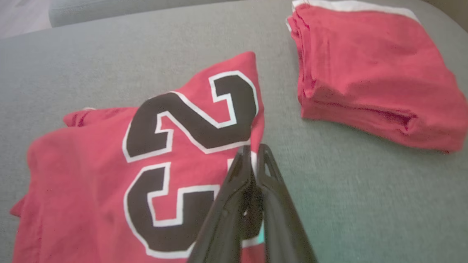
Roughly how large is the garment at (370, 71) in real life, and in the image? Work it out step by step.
Physical size: about 14.3 cm
Edge pixels: (299, 60), (457, 85)
Size in the image = sqrt((457 - 299)^2 + (85 - 60)^2) = 160 px
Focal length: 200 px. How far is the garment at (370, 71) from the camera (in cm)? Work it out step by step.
Depth = focal length * physical size / size in the image = 200 * 14.3 / 160 = 17.9 cm
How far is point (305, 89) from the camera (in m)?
0.180
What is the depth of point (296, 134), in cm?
19.7
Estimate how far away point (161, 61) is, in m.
0.255
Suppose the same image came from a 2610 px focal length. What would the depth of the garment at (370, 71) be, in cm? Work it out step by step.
Depth = focal length * physical size / size in the image = 2610 * 14.3 / 160 = 233.3 cm
